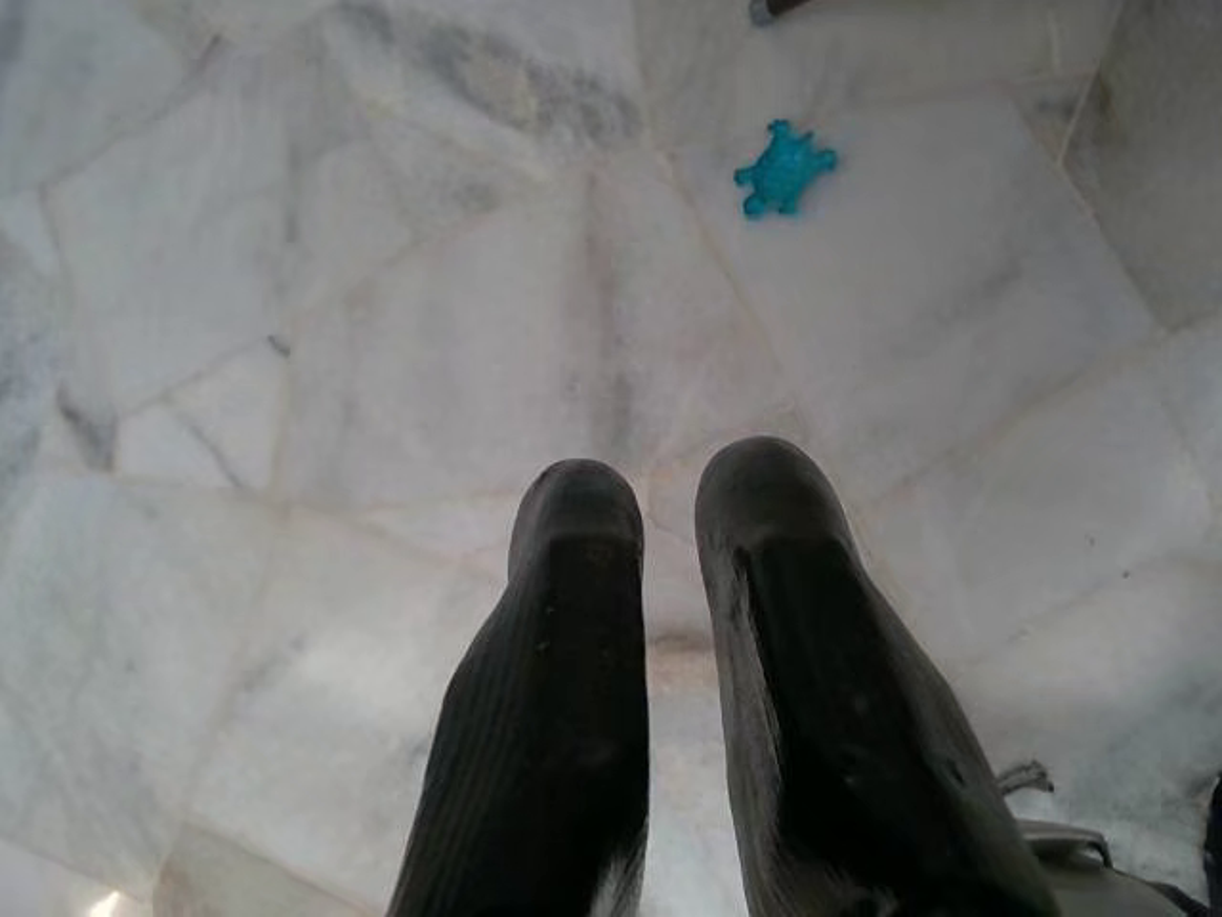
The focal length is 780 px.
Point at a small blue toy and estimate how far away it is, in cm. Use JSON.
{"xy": [791, 163], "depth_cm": 69.6}
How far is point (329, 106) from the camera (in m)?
0.839
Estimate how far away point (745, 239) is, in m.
0.709
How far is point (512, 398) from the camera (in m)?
0.739
